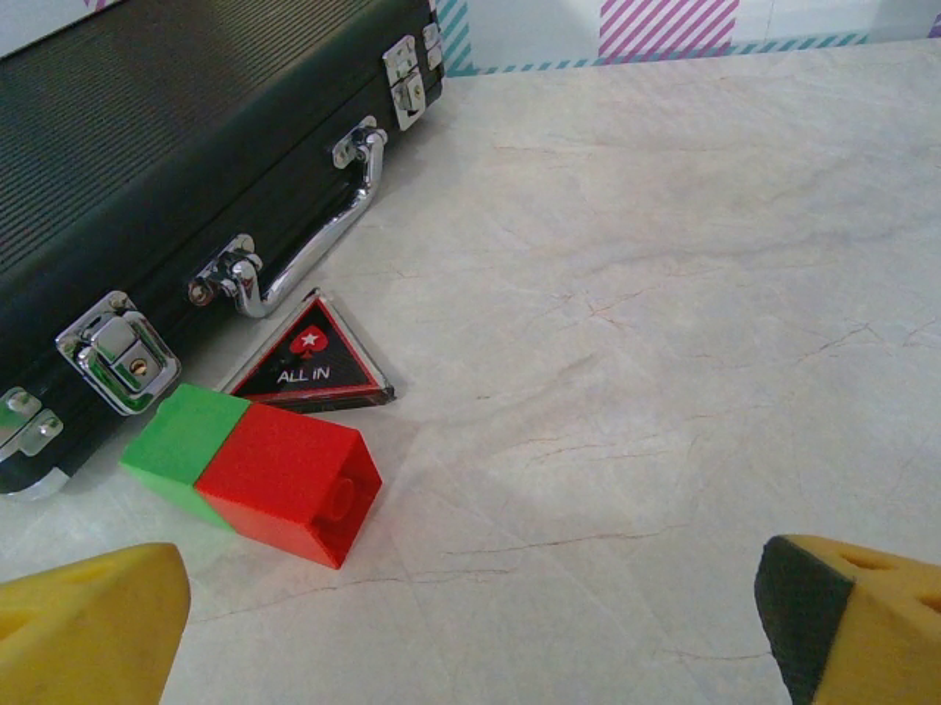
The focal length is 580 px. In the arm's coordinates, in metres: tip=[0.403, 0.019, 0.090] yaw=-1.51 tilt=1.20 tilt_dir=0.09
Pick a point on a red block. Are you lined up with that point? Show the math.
Red block: at (287, 482)
Spot straight below the gripper: (498, 688)
Error right in the picture ≈ -0.055 m
Error up in the picture ≈ 0.045 m
Picture right, in the arm's axes = (cos(yaw), sin(yaw)) = (cos(-1.51), sin(-1.51)) = (0.061, -0.998)
Picture up, in the arm's axes = (-sin(yaw), cos(yaw)) = (0.998, 0.061)
Move = error right · picture right + error up · picture up = -0.055 · (0.061, -0.998) + 0.045 · (0.998, 0.061) = (0.042, 0.058) m
New position = tip + move = (0.403, 0.019) + (0.042, 0.058) = (0.445, 0.077) m
Distance to move = √(0.042² + 0.058²) = 0.072 m
Lined up (within 0.02 m)? 0.072 ≥ 0.02, so no
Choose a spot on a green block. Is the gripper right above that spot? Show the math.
Green block: at (184, 434)
Spot straight below the gripper: (498, 688)
Error right in the picture ≈ -0.091 m
Error up in the picture ≈ 0.064 m
Picture right, in the arm's axes = (cos(yaw), sin(yaw)) = (cos(-1.51), sin(-1.51)) = (0.061, -0.998)
Picture up, in the arm's axes = (-sin(yaw), cos(yaw)) = (0.998, 0.061)
Move = error right · picture right + error up · picture up = -0.091 · (0.061, -0.998) + 0.064 · (0.998, 0.061) = (0.058, 0.095) m
New position = tip + move = (0.403, 0.019) + (0.058, 0.095) = (0.461, 0.114) m
Distance to move = √(0.058² + 0.095²) = 0.111 m
Lined up (within 0.02 m)? 0.111 ≥ 0.02, so no
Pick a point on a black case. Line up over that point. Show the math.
Black case: at (147, 147)
Spot straight below the gripper: (498, 688)
Error right in the picture ≈ -0.121 m
Error up in the picture ≈ 0.168 m
Picture right, in the arm's axes = (cos(yaw), sin(yaw)) = (cos(-1.51), sin(-1.51)) = (0.061, -0.998)
Picture up, in the arm's axes = (-sin(yaw), cos(yaw)) = (0.998, 0.061)
Move = error right · picture right + error up · picture up = -0.121 · (0.061, -0.998) + 0.168 · (0.998, 0.061) = (0.160, 0.131) m
New position = tip + move = (0.403, 0.019) + (0.160, 0.131) = (0.563, 0.150) m
Distance to move = √(0.160² + 0.131²) = 0.207 m
Lined up already (within 0.02 m)? 0.207 ≥ 0.02, so no
